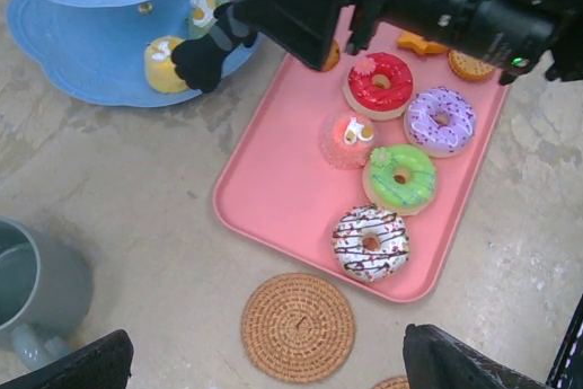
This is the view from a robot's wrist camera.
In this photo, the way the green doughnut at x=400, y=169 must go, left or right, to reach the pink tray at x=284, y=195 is left.
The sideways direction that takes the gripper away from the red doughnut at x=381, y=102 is left.
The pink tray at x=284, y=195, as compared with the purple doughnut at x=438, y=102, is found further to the left in the image.
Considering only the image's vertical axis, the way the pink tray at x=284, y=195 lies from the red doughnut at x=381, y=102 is down.
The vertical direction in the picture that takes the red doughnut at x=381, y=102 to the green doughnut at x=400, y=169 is down.
